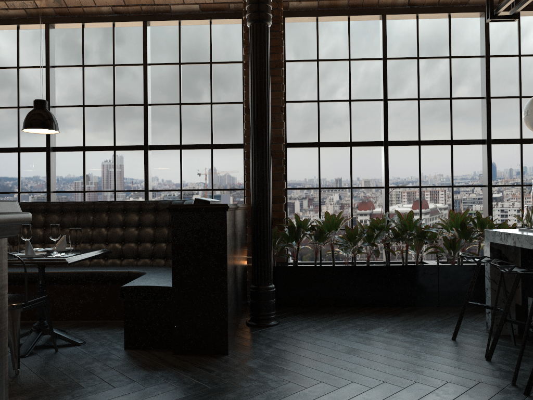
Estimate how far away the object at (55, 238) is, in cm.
386.0
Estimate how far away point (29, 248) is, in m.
3.597
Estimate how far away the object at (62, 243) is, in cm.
411.1
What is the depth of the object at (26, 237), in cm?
390.2
